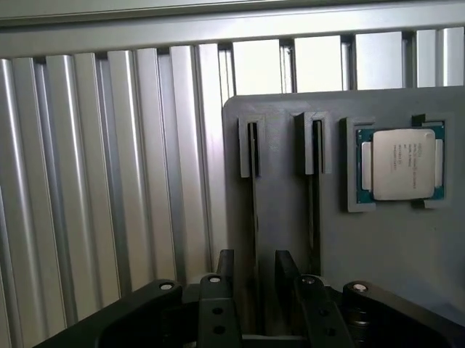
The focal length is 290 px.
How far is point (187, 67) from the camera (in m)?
0.187
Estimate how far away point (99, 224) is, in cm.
19.5
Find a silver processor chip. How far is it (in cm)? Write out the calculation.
Position in the image: (404, 152)
Edge pixels: (403, 129), (403, 199)
Apparent span = 199 - 129 = 70 px
True span ≈ 4.2 cm
Distance = focal length · true span / apparent span = 290 · 4.2 / 70 = 17.4 cm
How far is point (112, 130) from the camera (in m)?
0.193
